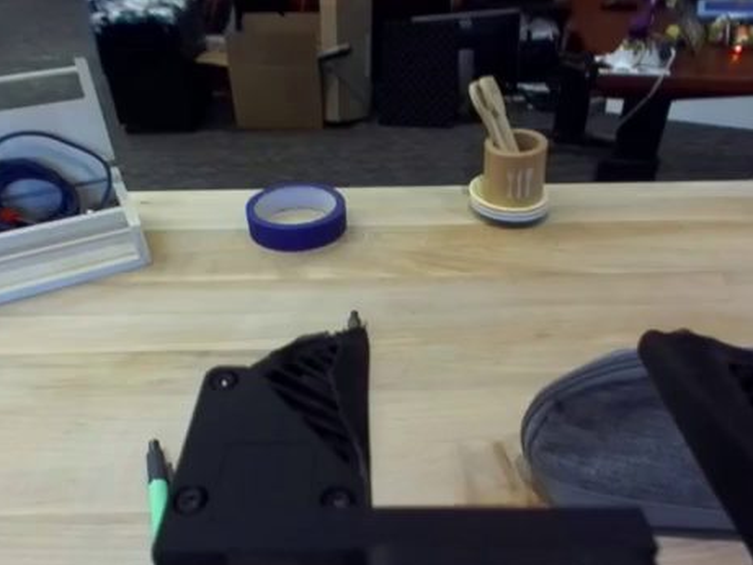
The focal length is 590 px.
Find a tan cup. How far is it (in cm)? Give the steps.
Location: (515, 170)
Opposite edges: (510, 205), (517, 129)
Size in pixels = √((517 - 510)² + (205 - 129)²) = 76 px
Actual size ≈ 7.8 cm
Depth = focal length · actual size / size in pixels = 590 · 7.8 / 76 = 60.6 cm
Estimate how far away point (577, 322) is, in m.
0.47
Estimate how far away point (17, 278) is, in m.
0.51
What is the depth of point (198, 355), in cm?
44.2
